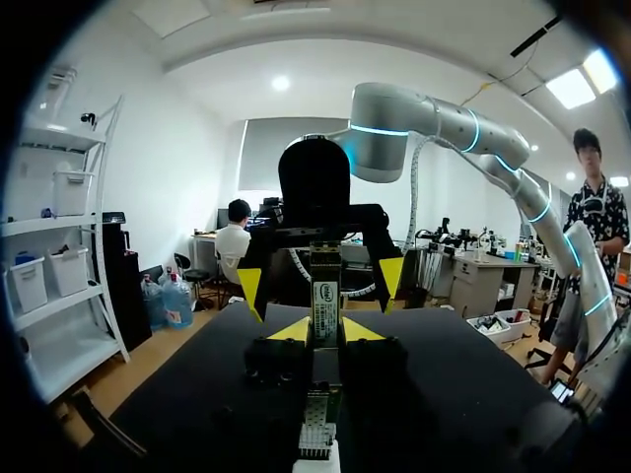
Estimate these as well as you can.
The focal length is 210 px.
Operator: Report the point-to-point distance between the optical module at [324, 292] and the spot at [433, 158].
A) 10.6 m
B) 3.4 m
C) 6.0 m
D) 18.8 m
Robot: B
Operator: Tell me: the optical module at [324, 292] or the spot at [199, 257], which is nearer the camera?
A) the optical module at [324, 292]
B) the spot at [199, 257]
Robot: A
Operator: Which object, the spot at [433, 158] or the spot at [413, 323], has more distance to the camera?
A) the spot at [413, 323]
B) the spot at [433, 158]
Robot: B
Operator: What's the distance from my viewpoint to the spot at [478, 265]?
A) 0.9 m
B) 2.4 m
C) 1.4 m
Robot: C
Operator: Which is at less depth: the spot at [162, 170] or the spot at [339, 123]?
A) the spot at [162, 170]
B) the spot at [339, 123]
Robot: A
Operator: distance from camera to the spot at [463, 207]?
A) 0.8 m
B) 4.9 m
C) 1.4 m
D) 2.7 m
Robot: D
